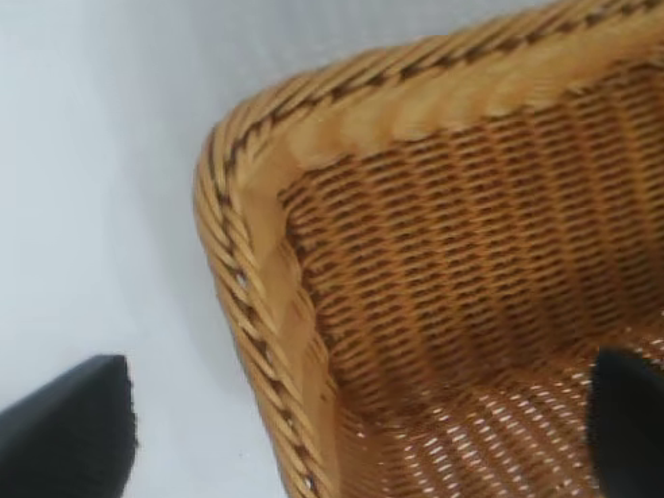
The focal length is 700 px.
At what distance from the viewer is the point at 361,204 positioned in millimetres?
299

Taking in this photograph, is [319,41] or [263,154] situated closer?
[263,154]

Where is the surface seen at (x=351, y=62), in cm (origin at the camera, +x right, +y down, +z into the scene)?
(0.6, -5.7, 21.4)

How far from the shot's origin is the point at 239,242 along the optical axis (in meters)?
0.208

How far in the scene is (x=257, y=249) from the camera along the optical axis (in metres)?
0.221

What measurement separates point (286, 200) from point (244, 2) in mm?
85

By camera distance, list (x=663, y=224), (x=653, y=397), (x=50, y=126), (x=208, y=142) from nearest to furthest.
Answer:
(x=653, y=397) < (x=208, y=142) < (x=50, y=126) < (x=663, y=224)

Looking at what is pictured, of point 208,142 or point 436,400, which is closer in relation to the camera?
point 208,142

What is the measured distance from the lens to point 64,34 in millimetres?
283

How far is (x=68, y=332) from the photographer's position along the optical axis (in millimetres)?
295

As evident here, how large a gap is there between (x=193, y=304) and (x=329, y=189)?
0.253 feet

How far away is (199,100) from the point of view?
0.297 metres

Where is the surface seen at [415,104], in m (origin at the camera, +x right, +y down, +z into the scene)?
(0.032, -0.056, 0.267)

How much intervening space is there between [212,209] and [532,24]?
12.2cm

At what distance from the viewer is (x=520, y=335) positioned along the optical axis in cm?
32.5

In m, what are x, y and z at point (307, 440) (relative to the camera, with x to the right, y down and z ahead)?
(-0.008, 0.061, 0.223)

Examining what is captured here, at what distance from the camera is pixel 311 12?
30.3 centimetres

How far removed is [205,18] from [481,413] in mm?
207

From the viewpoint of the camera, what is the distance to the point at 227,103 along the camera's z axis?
299mm

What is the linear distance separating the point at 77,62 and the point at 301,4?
95 mm

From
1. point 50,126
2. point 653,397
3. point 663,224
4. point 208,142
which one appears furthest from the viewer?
point 663,224

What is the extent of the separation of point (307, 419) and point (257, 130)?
0.092 meters

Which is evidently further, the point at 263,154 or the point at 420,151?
the point at 420,151
